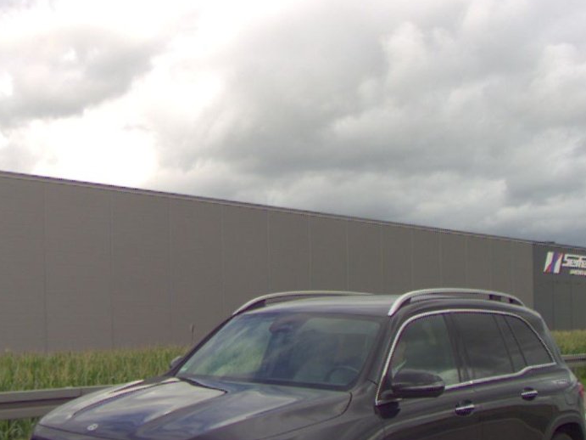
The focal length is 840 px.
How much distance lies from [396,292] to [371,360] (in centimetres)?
101

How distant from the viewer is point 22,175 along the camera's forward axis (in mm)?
66102

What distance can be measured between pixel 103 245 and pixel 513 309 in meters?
68.4

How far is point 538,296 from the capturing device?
7.02 m

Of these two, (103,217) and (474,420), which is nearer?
(474,420)

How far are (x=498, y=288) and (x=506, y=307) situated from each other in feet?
0.77

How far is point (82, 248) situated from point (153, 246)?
846cm

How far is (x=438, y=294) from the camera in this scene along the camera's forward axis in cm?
569

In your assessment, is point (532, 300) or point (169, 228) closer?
point (532, 300)

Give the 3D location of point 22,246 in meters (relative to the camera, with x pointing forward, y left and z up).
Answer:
(65.32, 21.55, -1.85)

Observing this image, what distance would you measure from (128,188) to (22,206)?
473 inches

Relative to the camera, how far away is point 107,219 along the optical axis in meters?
73.6

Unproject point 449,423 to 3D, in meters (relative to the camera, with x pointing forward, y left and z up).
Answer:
(5.13, -0.88, -1.14)

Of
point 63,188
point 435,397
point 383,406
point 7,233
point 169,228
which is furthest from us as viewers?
point 169,228

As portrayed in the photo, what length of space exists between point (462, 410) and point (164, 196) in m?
75.1

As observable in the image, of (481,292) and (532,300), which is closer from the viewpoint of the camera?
(481,292)

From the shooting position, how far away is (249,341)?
5988mm

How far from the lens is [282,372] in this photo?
640 centimetres

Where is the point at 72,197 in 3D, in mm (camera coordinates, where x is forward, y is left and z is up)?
(70215, 18569, 2036)

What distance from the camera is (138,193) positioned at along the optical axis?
250 ft

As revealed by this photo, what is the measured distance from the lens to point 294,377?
642 centimetres

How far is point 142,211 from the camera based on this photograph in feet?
251

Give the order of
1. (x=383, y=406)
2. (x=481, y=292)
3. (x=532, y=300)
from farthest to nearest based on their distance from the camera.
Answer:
1. (x=532, y=300)
2. (x=481, y=292)
3. (x=383, y=406)
